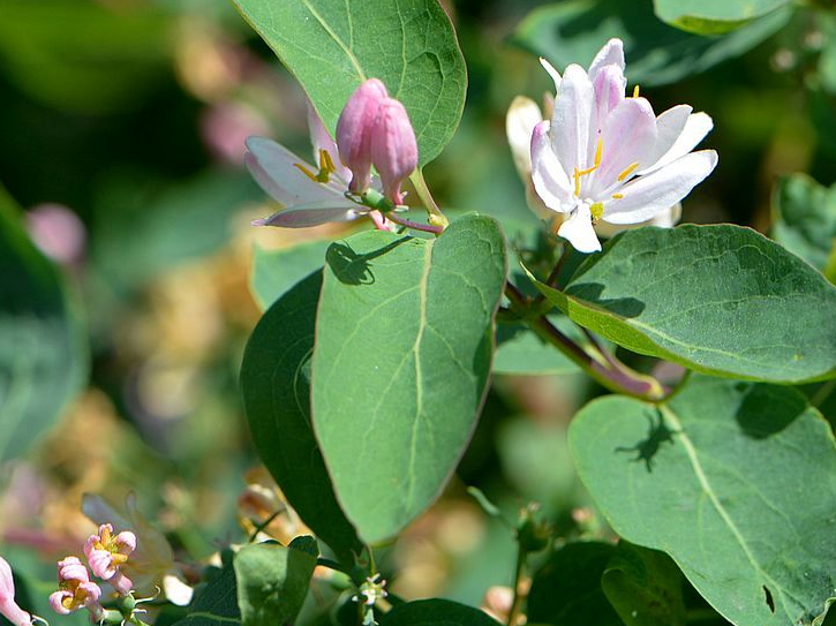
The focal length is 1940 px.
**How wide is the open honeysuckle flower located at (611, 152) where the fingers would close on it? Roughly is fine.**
24 millimetres

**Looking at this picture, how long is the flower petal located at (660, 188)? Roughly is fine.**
15 millimetres

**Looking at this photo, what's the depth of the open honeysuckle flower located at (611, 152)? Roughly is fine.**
229 millimetres

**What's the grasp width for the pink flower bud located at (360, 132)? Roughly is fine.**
4 millimetres

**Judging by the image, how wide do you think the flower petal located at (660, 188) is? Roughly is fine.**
4 millimetres

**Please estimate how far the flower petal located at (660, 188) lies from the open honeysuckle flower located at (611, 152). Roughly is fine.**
7 millimetres

